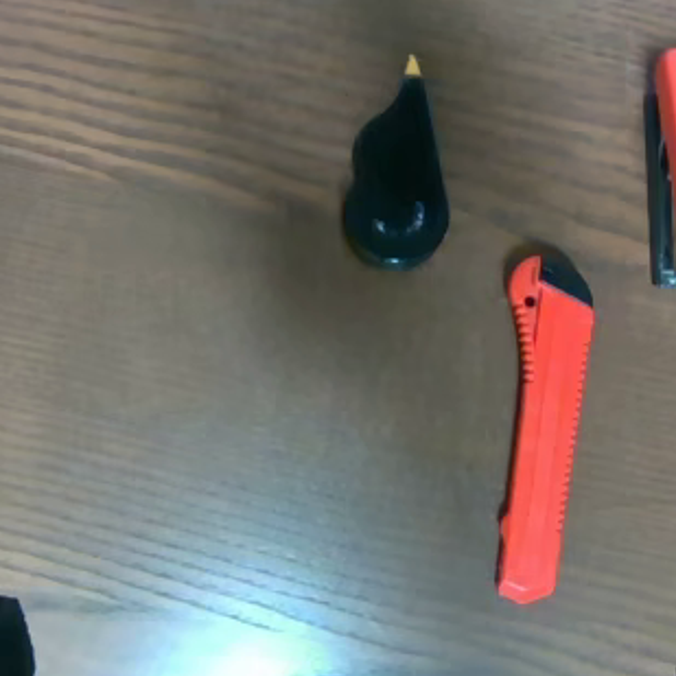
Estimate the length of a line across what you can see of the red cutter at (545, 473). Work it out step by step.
Real size: about 14.9 cm
Endpoints: (542, 599), (552, 253)
Size in pixels = sqrt((552 - 542)^2 + (599 - 253)^2) = 346 px
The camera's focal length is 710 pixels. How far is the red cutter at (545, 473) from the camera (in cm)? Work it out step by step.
Distance = focal length * real size / size in pixels = 710 * 14.9 / 346 = 30.6 cm
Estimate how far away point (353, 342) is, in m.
0.32
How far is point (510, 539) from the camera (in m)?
0.30
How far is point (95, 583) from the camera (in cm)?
30.5
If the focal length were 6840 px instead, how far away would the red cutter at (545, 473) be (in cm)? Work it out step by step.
Distance = focal length * real size / size in pixels = 6840 * 14.9 / 346 = 294.6 cm
